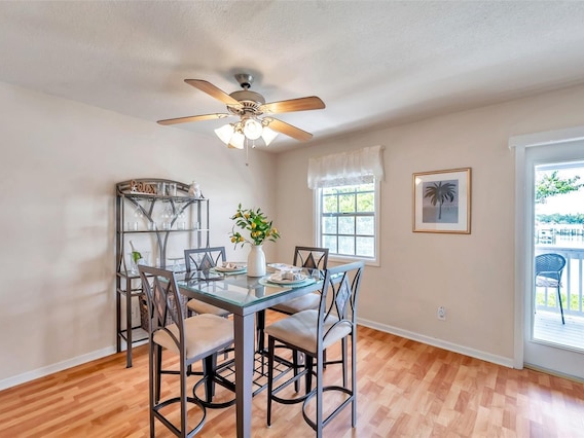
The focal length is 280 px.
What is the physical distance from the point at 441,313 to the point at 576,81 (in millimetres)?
2278

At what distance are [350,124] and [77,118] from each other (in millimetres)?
2684

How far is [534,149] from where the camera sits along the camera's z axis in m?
2.37

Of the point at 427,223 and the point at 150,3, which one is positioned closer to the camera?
the point at 150,3

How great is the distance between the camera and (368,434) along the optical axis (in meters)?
1.73

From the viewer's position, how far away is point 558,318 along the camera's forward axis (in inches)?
92.1

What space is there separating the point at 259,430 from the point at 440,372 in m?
1.61

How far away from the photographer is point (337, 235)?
3837 millimetres

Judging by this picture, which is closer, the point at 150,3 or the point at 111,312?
the point at 150,3

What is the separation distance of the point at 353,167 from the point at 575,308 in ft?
8.15

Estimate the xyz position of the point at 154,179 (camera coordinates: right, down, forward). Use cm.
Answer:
(-144, -42, 300)

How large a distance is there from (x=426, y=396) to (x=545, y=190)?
204 centimetres

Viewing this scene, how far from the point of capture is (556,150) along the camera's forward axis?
7.47ft

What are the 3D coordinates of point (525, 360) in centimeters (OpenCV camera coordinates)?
(211, 127, 241)

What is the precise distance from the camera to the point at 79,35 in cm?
167

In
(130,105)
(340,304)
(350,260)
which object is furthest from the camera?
(350,260)

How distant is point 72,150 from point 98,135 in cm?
27

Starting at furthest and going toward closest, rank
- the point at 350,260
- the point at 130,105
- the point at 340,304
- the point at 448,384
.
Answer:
the point at 350,260
the point at 130,105
the point at 448,384
the point at 340,304

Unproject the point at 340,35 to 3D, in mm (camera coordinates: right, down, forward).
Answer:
(287, -1065, 1600)

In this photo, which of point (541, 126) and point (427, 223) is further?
point (427, 223)

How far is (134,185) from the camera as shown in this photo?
2788mm

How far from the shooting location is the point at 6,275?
232 centimetres

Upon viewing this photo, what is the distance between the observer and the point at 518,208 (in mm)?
2366
